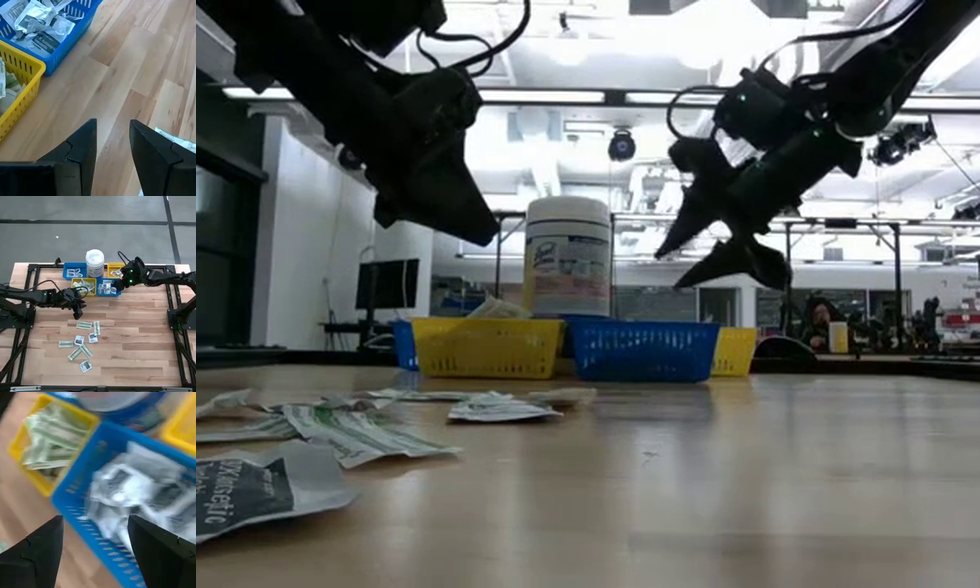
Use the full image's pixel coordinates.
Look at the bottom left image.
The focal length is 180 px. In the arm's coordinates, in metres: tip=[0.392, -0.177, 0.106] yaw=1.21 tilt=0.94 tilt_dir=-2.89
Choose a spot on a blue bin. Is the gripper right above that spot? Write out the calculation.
Blue bin: pixel (84, 486)
Going straight down, the gripper lands at: (155, 537)
Gap right in the image ≈ -0.071 m
Gap up in the image ≈ 0.065 m
Image right, in the arm's axes = (cos(yaw), sin(yaw)) = (cos(1.21), sin(1.21)) = (0.353, 0.936)
Image up, in the arm's axes = (-sin(yaw), cos(yaw)) = (-0.936, 0.353)
Move = gap right × image right + gap up × image up = -0.071 × (0.353, 0.936) + 0.065 × (-0.936, 0.353) = (-0.086, -0.044) m
Goal = tip + move = (0.392, -0.177) + (-0.086, -0.044) = (0.306, -0.221) m
Distance to move = √((-0.086)² + (-0.044)²) = 0.097 m
Lined up (within 0.02 m)? 0.097 ≥ 0.02, so no
